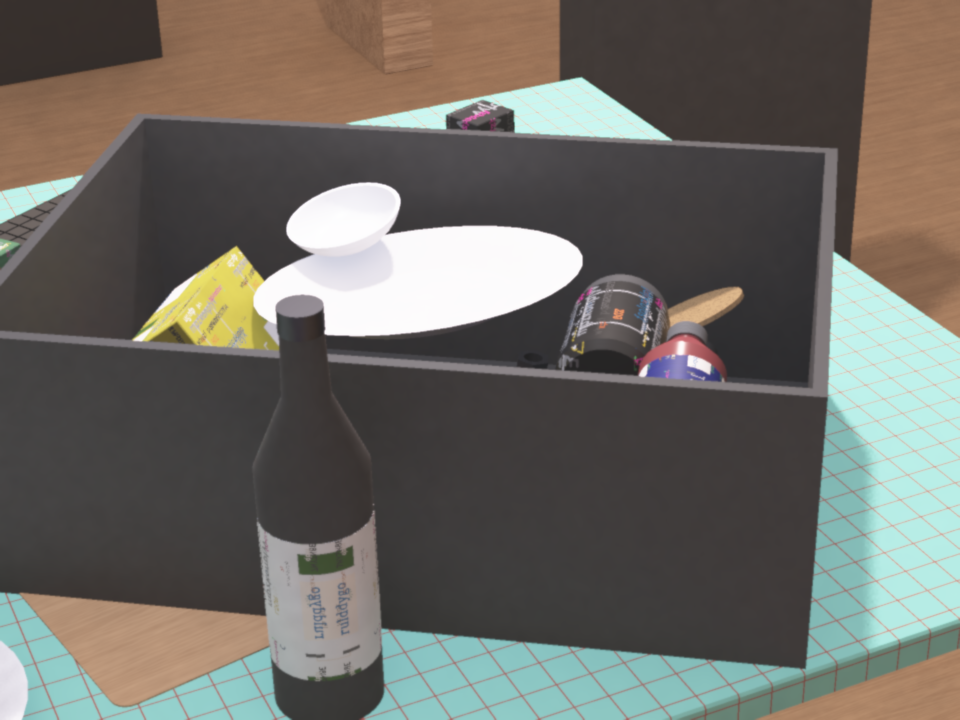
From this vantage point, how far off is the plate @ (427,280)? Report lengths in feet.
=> 4.9 feet
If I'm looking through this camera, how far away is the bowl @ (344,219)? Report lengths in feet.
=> 5.2 feet
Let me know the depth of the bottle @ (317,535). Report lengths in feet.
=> 3.9 feet
